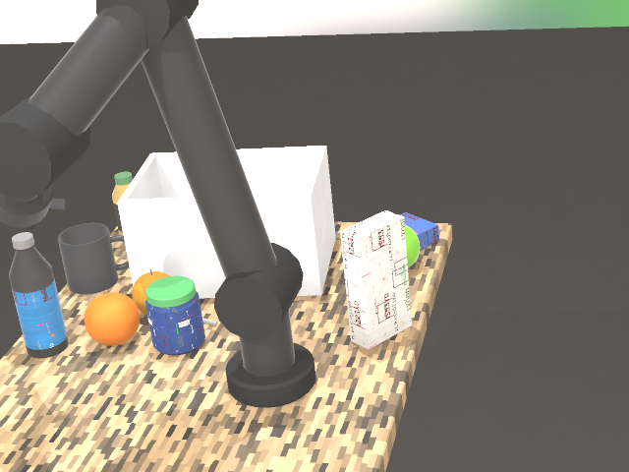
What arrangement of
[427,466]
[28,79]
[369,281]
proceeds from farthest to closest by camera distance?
[28,79] → [427,466] → [369,281]

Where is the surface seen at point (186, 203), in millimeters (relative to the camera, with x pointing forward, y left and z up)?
(1742, 195, 50)

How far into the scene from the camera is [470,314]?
3527 millimetres

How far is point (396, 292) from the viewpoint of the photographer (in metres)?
1.631

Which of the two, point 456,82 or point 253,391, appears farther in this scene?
point 456,82

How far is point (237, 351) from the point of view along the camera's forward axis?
1658 millimetres

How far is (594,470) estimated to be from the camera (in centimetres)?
279.8

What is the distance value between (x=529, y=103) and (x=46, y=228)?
7.176ft

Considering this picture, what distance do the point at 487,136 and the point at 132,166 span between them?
151.8 centimetres

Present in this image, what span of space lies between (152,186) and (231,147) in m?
0.508

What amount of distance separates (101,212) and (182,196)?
2628 millimetres

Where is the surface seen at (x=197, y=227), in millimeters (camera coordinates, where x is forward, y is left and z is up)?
(1759, 180, 13)

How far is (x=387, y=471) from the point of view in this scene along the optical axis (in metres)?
2.873

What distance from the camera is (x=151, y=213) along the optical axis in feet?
5.767

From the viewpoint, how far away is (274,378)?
1520 millimetres

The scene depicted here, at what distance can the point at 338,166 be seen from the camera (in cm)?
469.2

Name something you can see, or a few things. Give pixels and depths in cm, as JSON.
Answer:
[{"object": "jar", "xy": [174, 316], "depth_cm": 163.0}, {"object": "box", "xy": [376, 278], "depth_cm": 159.6}]

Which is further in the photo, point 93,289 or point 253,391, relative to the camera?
point 93,289
